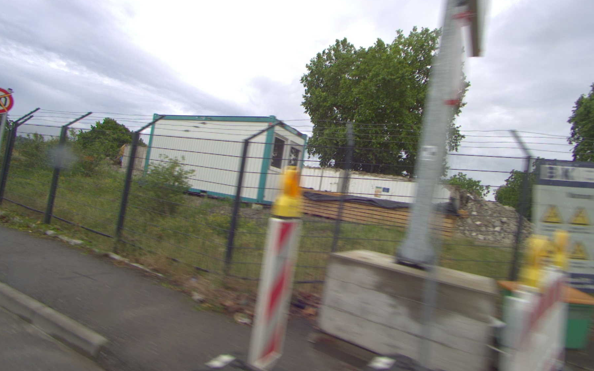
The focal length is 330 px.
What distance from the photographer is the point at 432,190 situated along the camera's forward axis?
3.35m

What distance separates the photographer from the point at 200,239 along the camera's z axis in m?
7.40

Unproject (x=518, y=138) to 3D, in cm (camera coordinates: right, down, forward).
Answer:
(323, -65, 476)

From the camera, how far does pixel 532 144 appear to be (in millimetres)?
4643

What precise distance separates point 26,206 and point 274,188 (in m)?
6.75

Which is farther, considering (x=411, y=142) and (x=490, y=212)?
(x=411, y=142)

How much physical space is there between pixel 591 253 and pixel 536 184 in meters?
1.18

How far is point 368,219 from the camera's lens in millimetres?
9450

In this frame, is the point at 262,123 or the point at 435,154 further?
the point at 262,123

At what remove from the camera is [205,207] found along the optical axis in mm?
10061

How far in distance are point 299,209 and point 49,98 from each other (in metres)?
8.93

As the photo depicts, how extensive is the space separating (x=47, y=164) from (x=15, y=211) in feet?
23.7

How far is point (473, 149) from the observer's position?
4.53 metres

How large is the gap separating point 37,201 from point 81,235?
3.10 metres

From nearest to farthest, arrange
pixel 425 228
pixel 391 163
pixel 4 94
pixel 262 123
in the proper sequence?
pixel 425 228 < pixel 4 94 < pixel 262 123 < pixel 391 163

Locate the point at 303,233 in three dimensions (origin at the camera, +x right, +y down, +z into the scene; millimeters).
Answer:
(46, 347, 2416)

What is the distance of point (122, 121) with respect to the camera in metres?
6.53

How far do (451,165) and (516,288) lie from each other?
99.2 inches

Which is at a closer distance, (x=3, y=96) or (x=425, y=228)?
(x=425, y=228)

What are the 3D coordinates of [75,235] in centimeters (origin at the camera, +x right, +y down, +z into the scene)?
(-430, 94, 632)

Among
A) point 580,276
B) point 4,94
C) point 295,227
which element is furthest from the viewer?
point 4,94

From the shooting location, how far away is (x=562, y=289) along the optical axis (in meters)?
2.83

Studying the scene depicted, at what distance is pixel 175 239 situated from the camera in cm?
670
